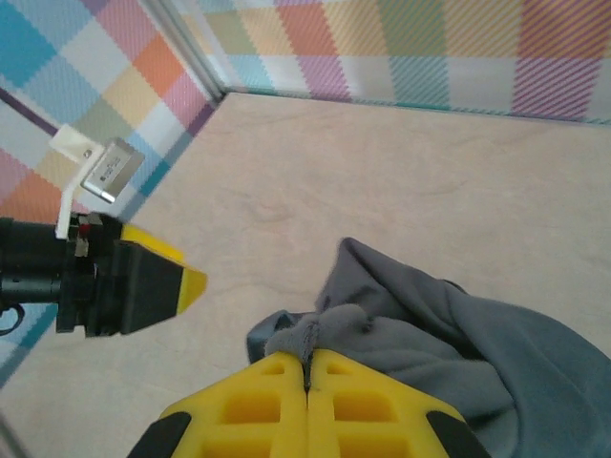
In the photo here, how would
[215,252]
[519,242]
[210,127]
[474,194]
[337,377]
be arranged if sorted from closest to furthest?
[337,377] < [519,242] < [474,194] < [215,252] < [210,127]

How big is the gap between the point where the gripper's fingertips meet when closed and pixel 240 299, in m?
0.44

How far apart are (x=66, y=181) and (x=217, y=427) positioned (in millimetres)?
722

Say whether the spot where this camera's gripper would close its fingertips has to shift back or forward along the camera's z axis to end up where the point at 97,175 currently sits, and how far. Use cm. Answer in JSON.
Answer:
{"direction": "forward", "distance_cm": 15.6}

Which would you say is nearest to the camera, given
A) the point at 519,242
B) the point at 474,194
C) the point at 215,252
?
the point at 519,242

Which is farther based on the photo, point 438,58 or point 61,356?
point 61,356

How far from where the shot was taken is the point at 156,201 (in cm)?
70.7

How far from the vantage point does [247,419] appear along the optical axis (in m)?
0.07

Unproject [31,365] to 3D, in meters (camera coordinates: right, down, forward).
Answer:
(-0.436, 0.220, 0.602)

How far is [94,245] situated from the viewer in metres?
0.26

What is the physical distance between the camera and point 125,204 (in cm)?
75.7

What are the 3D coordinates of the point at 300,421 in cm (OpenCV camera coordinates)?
(0.0, 3.2, 6.2)

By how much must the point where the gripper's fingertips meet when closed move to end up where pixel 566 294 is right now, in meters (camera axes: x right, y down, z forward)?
(0.269, 0.030, 0.285)

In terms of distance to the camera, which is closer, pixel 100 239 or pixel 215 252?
pixel 100 239

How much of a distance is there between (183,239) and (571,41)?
58.8cm

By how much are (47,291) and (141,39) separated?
2.028ft

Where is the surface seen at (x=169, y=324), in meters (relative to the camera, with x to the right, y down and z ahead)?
(-0.191, 0.137, 0.542)

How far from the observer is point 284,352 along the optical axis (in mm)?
88

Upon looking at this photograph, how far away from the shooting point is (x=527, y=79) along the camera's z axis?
0.48 m

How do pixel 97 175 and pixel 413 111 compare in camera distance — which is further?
pixel 413 111

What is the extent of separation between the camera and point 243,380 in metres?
0.07

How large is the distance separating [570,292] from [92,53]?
77.2cm

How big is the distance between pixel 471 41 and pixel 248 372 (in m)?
0.53

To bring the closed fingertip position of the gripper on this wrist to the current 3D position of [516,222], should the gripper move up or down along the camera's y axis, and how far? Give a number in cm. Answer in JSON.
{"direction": "up", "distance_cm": 4.4}

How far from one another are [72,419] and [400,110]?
666 millimetres

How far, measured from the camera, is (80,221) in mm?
274

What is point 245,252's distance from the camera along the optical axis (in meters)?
0.56
